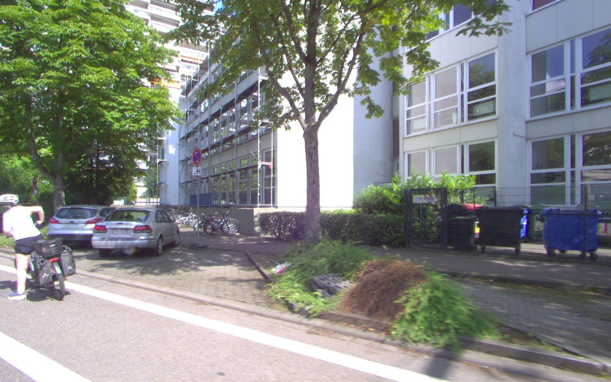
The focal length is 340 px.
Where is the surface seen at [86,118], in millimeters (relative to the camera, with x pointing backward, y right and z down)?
(-18103, -11851, -3761)

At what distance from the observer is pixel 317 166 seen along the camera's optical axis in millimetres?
8160

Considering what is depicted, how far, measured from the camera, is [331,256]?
5696mm

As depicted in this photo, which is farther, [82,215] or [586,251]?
[82,215]

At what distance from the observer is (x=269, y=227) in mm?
13978

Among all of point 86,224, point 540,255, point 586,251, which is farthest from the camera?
point 86,224

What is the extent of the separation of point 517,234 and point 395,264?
3.65 meters

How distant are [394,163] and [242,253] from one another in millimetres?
12848

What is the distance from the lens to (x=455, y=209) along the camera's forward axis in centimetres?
1184

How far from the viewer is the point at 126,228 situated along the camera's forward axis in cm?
921

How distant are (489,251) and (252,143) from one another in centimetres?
1317

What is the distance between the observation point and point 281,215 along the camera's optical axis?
13.6 metres

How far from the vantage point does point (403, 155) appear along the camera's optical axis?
62.3ft

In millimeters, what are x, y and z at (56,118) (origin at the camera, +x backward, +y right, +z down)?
(-15296, -11428, -3192)

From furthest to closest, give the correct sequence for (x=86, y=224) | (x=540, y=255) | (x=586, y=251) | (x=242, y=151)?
1. (x=242, y=151)
2. (x=86, y=224)
3. (x=540, y=255)
4. (x=586, y=251)

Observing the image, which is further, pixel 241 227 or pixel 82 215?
pixel 241 227

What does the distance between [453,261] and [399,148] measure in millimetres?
14824

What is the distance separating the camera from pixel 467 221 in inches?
407

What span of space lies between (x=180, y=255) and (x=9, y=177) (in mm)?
27316

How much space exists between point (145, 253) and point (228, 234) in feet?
20.0

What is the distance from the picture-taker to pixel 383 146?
2050cm

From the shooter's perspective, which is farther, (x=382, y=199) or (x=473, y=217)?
(x=382, y=199)

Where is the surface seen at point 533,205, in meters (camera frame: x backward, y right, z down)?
(-13.78, 9.18, 0.56)
